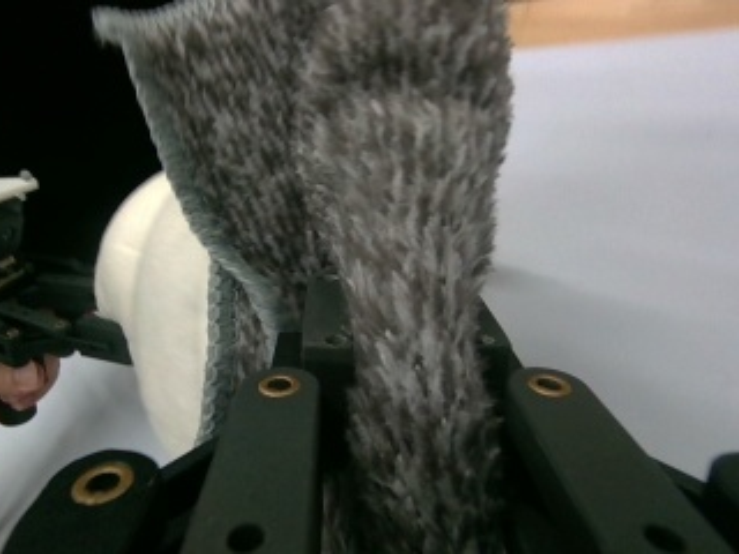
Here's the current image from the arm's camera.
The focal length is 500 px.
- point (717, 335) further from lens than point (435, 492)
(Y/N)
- Y.
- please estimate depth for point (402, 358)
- 7.4 cm or so.
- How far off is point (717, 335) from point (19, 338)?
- approx 31.3 cm
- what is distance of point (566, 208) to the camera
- It's roughly 24.4 cm from the lens.
